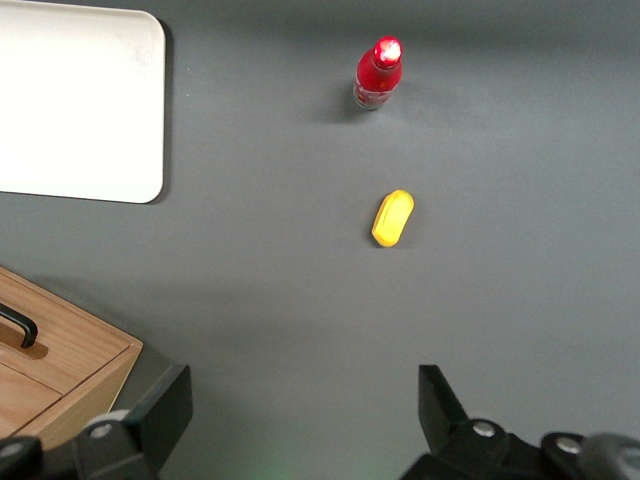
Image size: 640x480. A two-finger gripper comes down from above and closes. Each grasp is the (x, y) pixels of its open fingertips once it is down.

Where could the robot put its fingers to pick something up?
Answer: [[371, 208], [406, 225]]

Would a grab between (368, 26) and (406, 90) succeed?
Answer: Yes

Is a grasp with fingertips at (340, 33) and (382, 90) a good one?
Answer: No

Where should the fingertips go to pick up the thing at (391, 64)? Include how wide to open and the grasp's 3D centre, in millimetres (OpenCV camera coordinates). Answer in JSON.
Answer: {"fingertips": [[360, 35], [400, 92]], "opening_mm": 72, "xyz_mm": [59, -186, 404]}

